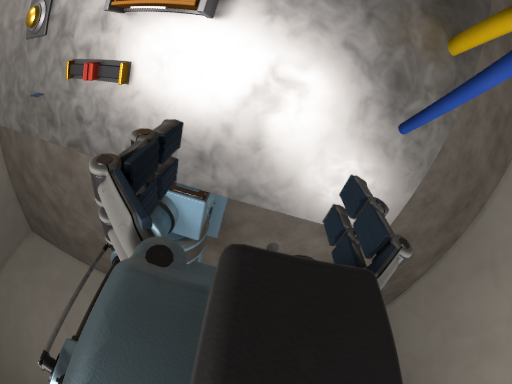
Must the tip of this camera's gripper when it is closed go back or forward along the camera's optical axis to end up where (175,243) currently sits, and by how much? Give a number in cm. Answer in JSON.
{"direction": "back", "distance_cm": 9.3}

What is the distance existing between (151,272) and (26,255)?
4.34 meters

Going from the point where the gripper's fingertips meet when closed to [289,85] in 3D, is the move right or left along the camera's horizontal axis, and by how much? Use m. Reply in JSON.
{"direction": "right", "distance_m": 0.053}

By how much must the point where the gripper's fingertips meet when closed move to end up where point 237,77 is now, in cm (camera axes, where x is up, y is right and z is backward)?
(18.3, -3.5, -17.6)

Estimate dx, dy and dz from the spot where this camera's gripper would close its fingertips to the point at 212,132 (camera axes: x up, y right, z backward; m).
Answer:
(0.100, -0.085, -0.236)

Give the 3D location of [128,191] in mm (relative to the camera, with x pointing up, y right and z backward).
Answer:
(0, -45, -67)

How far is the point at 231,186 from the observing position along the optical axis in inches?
17.68

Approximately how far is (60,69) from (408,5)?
749 millimetres

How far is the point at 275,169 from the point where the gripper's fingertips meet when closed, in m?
0.28

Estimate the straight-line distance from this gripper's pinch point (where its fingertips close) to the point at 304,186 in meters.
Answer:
0.30

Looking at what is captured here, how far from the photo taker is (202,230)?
1.00 meters

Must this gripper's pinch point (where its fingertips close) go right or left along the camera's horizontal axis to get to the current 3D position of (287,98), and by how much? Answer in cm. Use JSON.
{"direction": "right", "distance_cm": 5.0}

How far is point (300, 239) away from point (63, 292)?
3301 mm

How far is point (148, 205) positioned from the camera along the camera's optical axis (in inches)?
4.39

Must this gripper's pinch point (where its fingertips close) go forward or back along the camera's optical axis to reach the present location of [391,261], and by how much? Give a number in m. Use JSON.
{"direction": "back", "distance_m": 0.072}

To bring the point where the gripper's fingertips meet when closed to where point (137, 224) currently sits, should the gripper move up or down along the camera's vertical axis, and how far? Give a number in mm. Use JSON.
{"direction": "down", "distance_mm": 22}

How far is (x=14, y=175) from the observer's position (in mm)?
1610

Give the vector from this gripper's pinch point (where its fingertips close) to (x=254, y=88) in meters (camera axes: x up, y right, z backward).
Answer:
(0.165, -0.006, -0.186)

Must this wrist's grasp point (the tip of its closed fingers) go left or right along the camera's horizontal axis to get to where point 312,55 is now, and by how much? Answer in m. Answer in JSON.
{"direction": "right", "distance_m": 0.089}

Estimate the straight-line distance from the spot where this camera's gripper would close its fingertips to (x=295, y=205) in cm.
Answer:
32.9
